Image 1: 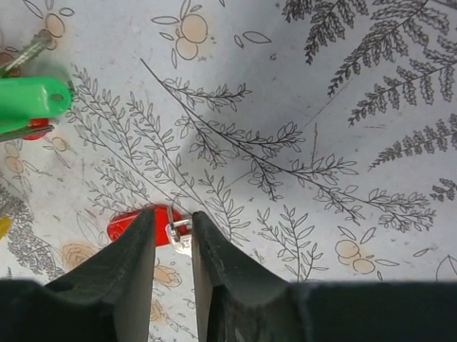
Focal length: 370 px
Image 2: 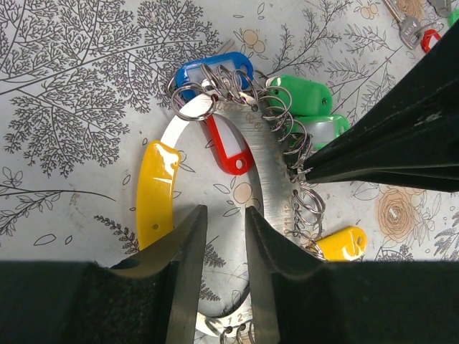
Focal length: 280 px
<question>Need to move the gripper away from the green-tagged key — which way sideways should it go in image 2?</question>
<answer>Left.</answer>
